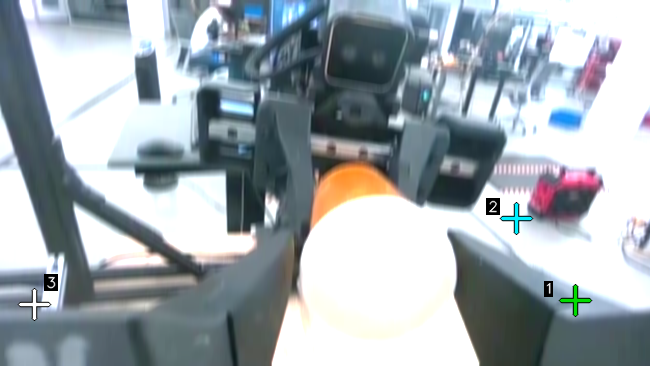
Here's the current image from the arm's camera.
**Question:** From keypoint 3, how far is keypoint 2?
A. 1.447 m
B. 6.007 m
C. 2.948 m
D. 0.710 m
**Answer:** C. 2.948 m

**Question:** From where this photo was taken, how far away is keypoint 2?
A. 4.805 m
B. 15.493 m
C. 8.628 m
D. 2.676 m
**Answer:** D. 2.676 m

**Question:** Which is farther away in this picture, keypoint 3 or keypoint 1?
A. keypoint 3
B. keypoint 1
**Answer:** A. keypoint 3

